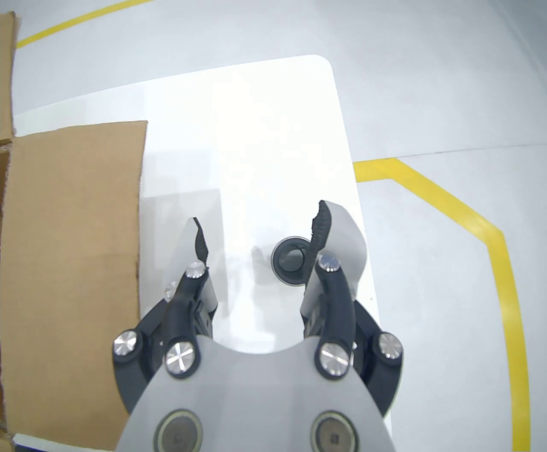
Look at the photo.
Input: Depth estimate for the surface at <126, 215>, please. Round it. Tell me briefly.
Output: Along the camera's viewing axis, the surface at <126, 215> is 13 cm out.
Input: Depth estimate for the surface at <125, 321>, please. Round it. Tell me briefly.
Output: Along the camera's viewing axis, the surface at <125, 321> is 12 cm out.
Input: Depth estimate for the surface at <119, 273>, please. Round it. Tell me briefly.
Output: Along the camera's viewing axis, the surface at <119, 273> is 13 cm out.
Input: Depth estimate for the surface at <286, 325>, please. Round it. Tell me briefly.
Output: Along the camera's viewing axis, the surface at <286, 325> is 27 cm out.
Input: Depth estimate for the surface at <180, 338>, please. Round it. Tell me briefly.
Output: Along the camera's viewing axis, the surface at <180, 338> is 6 cm out.
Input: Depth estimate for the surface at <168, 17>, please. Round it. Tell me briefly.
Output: Along the camera's viewing axis, the surface at <168, 17> is 124 cm out.
